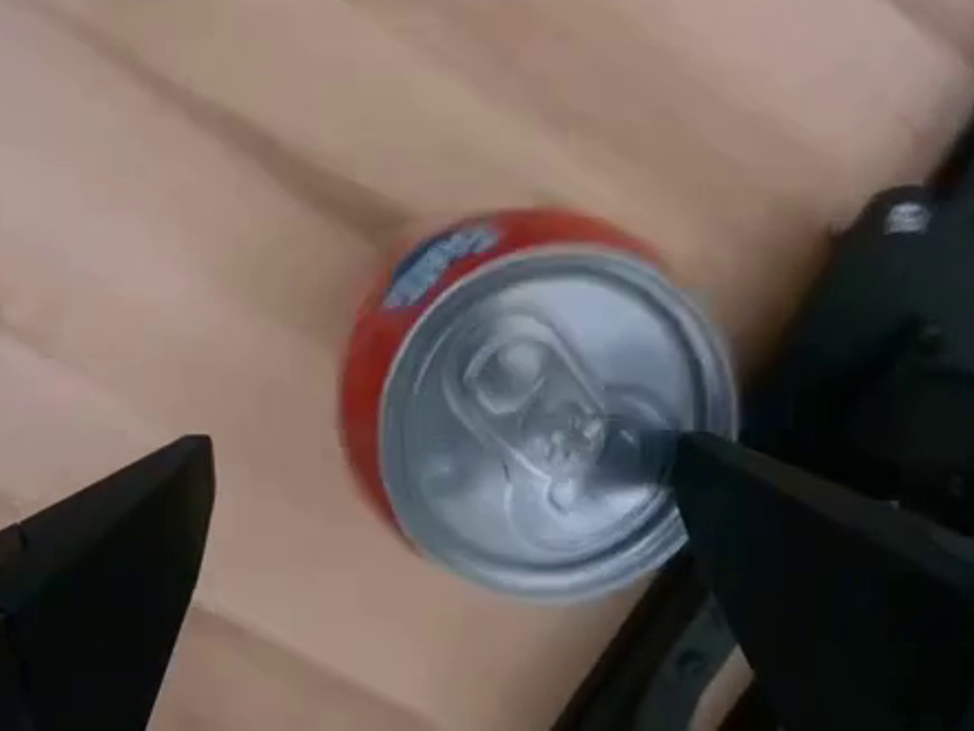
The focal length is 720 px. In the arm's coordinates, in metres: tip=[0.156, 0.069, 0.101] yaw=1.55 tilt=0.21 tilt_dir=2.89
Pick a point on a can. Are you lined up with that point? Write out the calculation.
Can: at (536, 362)
Where the gripper would land: (454, 458)
Gap right in the image ≈ 0.012 m
Gap up in the image ≈ 0.015 m
Image right, in the arm's axes = (cos(yaw), sin(yaw)) = (cos(1.55), sin(1.55)) = (0.021, 1.000)
Image up, in the arm's axes = (-sin(yaw), cos(yaw)) = (-1.000, 0.021)
Move = gap right * image right + gap up * image up = 0.012 * (0.021, 1.000) + 0.015 * (-1.000, 0.021) = (-0.015, 0.012) m
Goal = tip + move = (0.156, 0.069) + (-0.015, 0.012) = (0.141, 0.081) m
Distance to move = sqrt((-0.015)^2 + 0.012^2) = 0.019 m
Lined up (within 0.02 m)? 0.019 < 0.02, so yes
